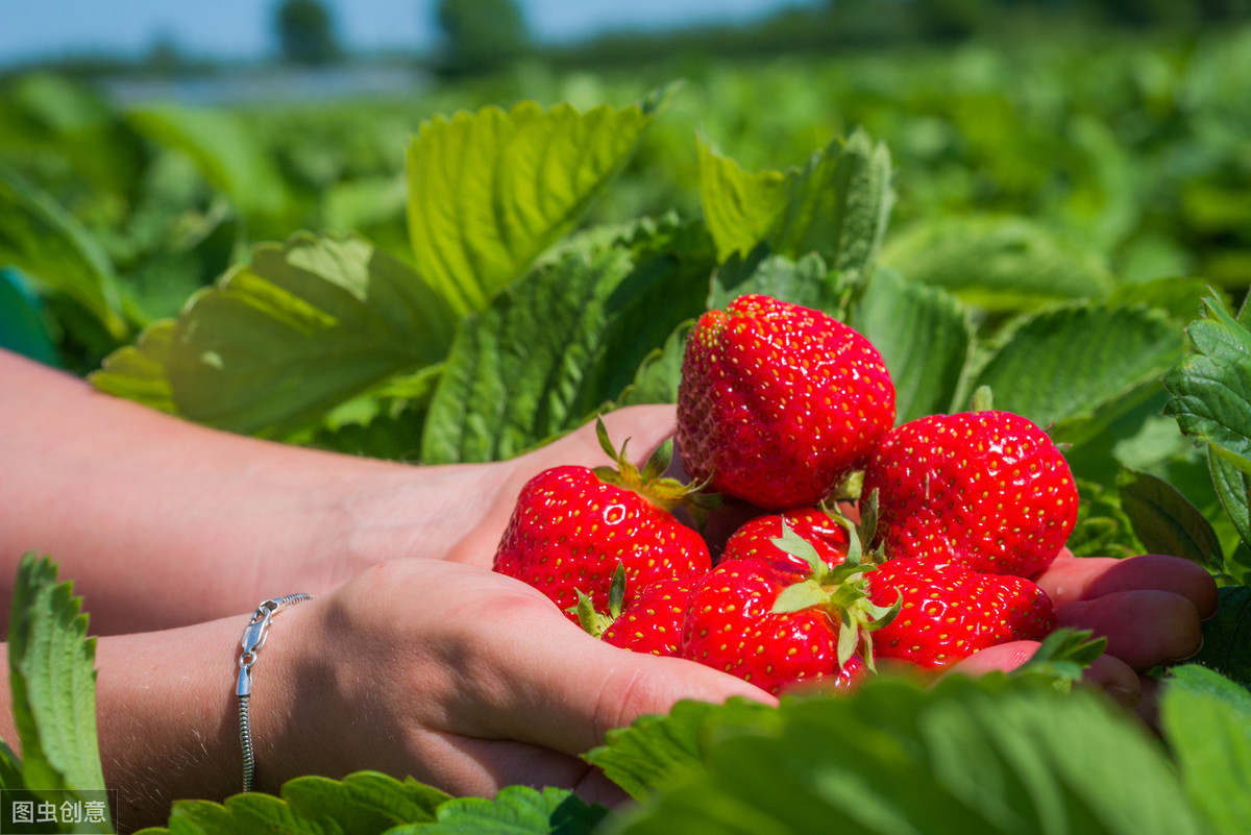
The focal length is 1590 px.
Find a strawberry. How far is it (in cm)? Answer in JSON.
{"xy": [599, 529], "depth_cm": 32.2}
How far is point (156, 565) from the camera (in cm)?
41.2
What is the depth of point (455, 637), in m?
0.278
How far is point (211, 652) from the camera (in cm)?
32.9
